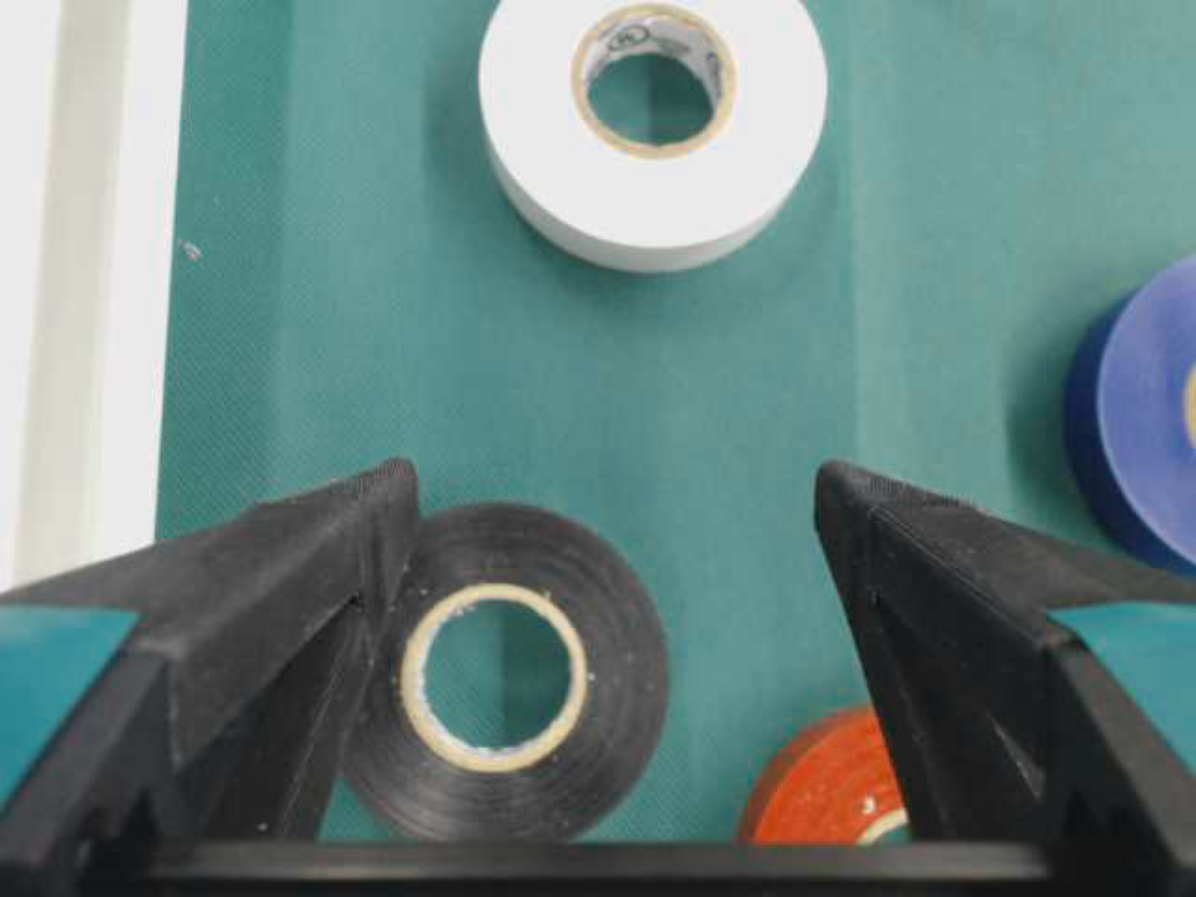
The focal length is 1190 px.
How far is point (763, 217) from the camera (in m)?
0.257
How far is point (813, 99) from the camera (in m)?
0.259
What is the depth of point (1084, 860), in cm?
9.0
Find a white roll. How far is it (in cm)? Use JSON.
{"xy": [621, 204], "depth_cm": 25.4}
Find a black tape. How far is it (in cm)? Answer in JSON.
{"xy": [434, 798], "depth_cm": 23.3}
